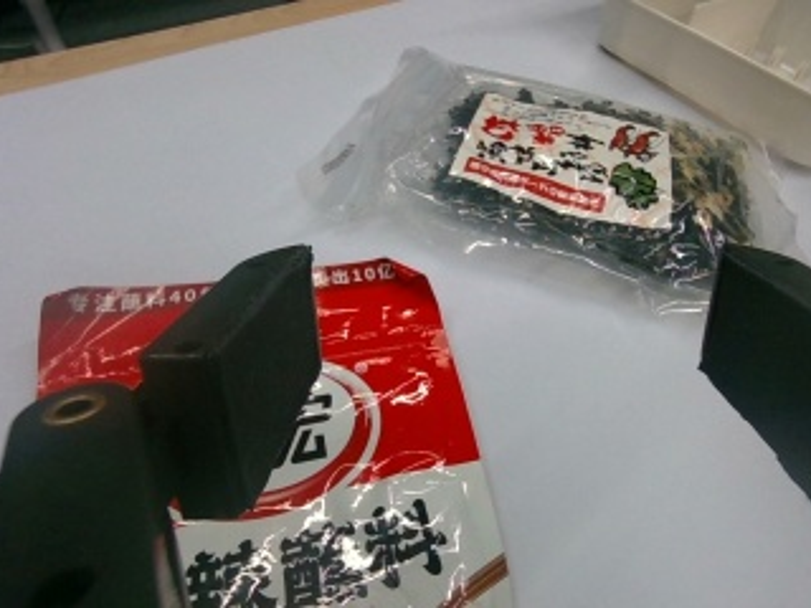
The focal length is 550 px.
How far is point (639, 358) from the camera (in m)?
0.263
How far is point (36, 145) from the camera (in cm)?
29.9
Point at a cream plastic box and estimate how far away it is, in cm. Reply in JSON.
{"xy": [804, 69], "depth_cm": 46.1}
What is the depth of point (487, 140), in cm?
32.0
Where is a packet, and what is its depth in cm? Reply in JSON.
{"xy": [513, 160], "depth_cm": 31.0}
